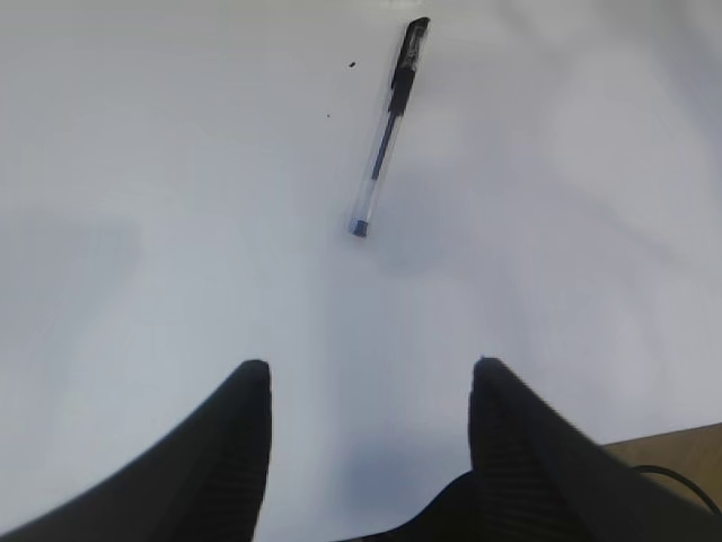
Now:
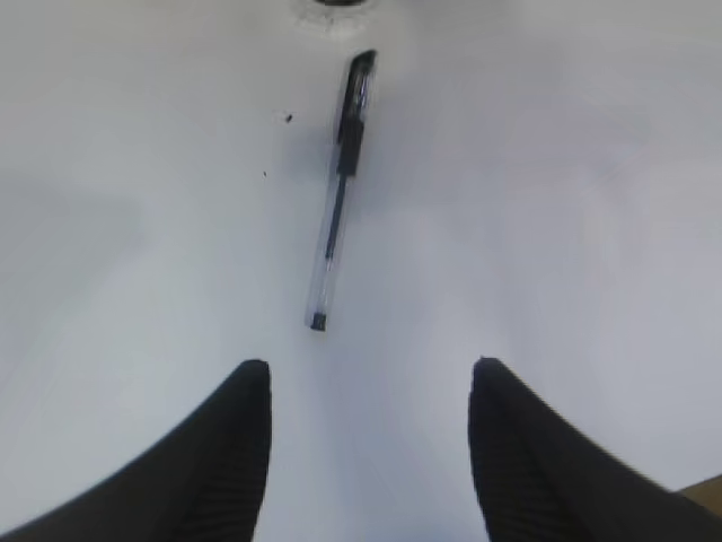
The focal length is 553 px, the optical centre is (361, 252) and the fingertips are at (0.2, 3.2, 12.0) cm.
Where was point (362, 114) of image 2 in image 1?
[414, 65]
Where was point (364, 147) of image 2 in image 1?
[413, 92]
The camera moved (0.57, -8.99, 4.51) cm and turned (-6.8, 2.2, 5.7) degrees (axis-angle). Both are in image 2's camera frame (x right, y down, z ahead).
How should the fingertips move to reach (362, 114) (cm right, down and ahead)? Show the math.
In image 1: (414, 65)
Lens distortion: small
Without the rotation = (414, 65) rotated by (6.8, -2.2, -5.7) degrees = (372, -14)
Disparity in y = -14 - 114 = -128 px
Pixels from centre = -14 - 252 = -266 px
Depth = (focal length · move down - pixels from centre · move ahead) / disparity = (553 · (-8.99) - (-266) · 4.51) / (-128) = (-4971.47 - (-1199.66)) / (-128) = -3771.81 / (-128) = 29.5 cm
Right of the camera = (x - centre x) · depth / focal length = (362 - 361) · 29.5 / 553 = 0.1 cm
Down from the camera = (y - centre y) · depth / focal length = (114 - 252) · 29.5 / 553 = -7.4 cm
Offset = (right, down, depth) - fingertips = (0.1, -7.4, 29.5) - (0.2, 3.2, 12.0) = (-0.1, -10.6, 17.5) cm
Between the fingers? no
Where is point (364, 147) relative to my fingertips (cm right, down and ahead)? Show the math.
In image 1: (413, 92)
Lens distortion: small
Without the rotation = (413, 92) rotated by (6.8, -2.2, -5.7) degrees = (373, 15)
Disparity in y = 15 - 147 = -132 px
Pixels from centre = 15 - 252 = -237 px
Depth = (focal length · move down - pixels from centre · move ahead) / disparity = (553 · (-8.99) - (-237) · 4.51) / (-132) = (-4971.47 - (-1068.87)) / (-132) = -3902.6 / (-132) = 29.6 cm
Right of the camera = (x - centre x) · depth / focal length = (364 - 361) · 29.6 / 553 = 0.2 cm
Down from the camera = (y - centre y) · depth / focal length = (147 - 252) · 29.6 / 553 = -5.6 cm
Offset = (right, down, depth) - fingertips = (0.2, -5.6, 29.6) - (0.2, 3.2, 12.0) = (0.0, -8.8, 17.6) cm
Between the fingers? no
